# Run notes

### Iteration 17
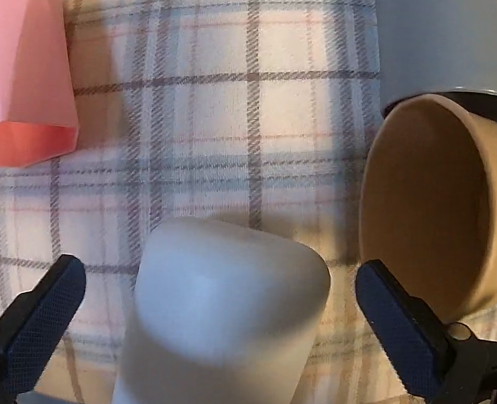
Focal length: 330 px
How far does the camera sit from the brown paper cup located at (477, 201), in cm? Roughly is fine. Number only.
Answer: 15
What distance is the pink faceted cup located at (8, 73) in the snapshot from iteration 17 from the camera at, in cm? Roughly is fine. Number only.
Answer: 9
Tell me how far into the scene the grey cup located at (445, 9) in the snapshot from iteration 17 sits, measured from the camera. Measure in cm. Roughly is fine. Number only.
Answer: 9

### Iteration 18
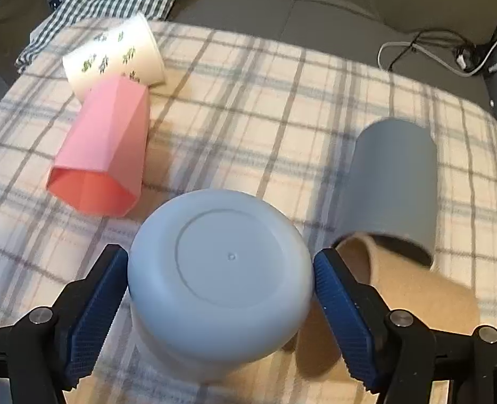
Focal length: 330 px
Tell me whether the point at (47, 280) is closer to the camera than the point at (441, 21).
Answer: Yes
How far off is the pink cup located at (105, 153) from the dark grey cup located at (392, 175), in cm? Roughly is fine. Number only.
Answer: 18
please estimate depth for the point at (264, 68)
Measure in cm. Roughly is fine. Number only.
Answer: 32
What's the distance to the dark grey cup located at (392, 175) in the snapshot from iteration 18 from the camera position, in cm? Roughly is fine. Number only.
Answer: 20

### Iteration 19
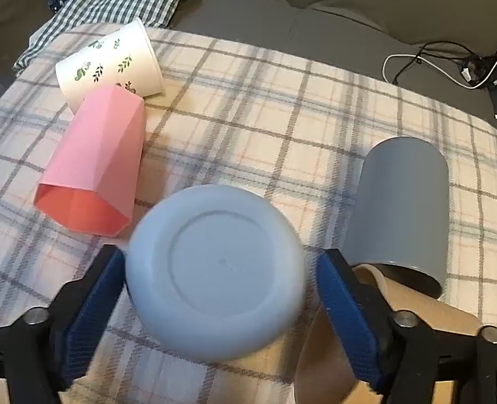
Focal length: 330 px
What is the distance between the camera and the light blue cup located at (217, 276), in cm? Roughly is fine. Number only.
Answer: 11

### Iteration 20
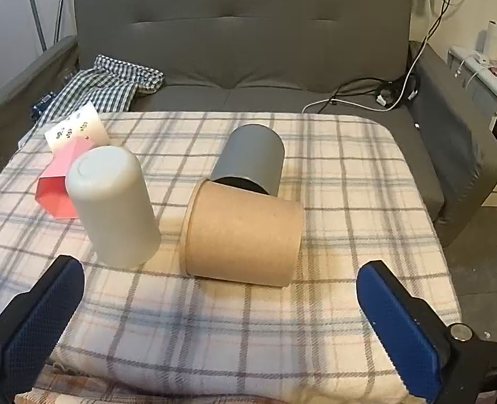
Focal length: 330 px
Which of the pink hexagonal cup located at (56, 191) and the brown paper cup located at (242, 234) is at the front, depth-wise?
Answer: brown paper cup
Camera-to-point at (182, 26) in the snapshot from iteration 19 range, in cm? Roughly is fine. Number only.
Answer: 65
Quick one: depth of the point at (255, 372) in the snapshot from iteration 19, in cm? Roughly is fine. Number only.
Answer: 19
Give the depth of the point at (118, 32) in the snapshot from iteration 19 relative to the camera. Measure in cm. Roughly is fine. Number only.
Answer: 22
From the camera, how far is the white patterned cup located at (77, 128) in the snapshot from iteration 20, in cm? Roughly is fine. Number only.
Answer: 39
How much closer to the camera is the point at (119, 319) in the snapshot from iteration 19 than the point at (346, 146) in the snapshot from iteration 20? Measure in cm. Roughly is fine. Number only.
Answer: 25
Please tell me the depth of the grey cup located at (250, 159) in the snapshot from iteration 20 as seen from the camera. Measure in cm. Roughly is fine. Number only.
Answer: 31
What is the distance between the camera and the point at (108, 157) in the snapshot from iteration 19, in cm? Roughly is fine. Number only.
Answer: 18
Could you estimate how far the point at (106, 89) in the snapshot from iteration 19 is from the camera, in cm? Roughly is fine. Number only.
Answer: 21
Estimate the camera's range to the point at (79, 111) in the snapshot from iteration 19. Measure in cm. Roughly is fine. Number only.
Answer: 20
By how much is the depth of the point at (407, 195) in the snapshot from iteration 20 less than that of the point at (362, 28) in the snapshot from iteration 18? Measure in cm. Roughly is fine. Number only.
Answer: 34
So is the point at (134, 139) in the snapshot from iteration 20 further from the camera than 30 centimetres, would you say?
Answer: Yes
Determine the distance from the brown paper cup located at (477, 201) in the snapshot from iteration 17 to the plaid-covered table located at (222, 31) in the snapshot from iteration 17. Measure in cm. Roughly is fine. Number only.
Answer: 17
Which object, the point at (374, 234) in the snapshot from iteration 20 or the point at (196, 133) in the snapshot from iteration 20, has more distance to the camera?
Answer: point at (196, 133) in the snapshot from iteration 20
